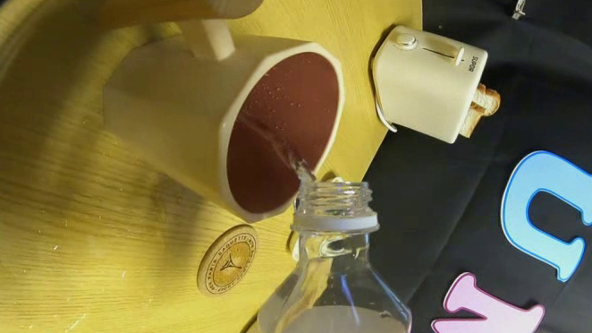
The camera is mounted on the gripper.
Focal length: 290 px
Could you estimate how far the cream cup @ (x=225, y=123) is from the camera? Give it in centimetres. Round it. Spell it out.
eight centimetres
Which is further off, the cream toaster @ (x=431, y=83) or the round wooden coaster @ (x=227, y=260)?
the cream toaster
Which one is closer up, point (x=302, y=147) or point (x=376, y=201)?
point (x=302, y=147)
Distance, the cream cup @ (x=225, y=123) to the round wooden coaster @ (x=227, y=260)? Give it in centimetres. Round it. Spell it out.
twenty-four centimetres
